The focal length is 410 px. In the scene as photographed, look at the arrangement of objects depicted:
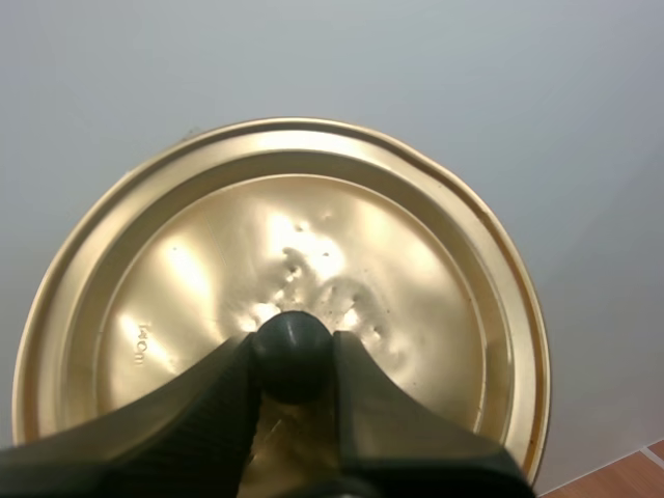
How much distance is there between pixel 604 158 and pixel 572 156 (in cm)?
4.2

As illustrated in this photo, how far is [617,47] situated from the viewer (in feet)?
1.258

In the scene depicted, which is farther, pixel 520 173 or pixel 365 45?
pixel 520 173

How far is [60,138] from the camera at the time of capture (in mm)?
290

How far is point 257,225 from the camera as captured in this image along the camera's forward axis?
0.556 feet

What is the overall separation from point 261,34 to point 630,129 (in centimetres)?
38.1

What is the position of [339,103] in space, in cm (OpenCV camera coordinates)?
(0.0, -12.0, 33.3)

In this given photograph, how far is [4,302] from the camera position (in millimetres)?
315

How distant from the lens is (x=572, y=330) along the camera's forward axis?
48.2cm

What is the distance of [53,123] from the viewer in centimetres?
28.6

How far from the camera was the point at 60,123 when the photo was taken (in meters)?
0.287

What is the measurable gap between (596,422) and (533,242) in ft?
1.006

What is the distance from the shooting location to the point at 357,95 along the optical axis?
1.099 feet

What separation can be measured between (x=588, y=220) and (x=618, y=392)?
26.7cm

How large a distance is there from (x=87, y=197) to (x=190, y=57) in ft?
0.433

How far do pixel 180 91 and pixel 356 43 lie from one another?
0.143m

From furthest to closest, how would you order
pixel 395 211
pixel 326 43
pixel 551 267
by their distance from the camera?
pixel 551 267, pixel 326 43, pixel 395 211

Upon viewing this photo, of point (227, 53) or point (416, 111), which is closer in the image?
point (227, 53)

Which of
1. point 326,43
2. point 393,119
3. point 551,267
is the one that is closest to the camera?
point 326,43

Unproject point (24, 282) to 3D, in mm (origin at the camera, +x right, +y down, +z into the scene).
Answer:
(-249, 28, 315)

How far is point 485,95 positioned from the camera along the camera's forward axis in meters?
0.364

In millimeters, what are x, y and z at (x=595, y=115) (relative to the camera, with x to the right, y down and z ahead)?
(256, -133, 401)
